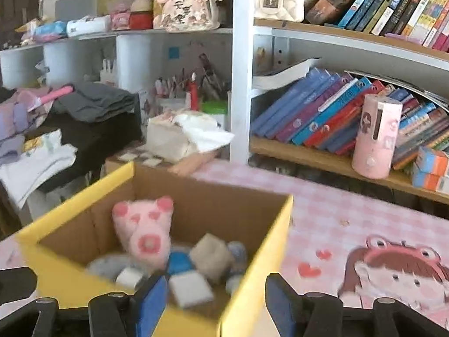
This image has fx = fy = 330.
Would the pink plush pig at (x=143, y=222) mostly fit inside a crop of the image's right half?
a) no b) yes
a)

If the image were rotated by four quarter turns, would the pink plush pig sit on the left or right?
a) left b) right
a)

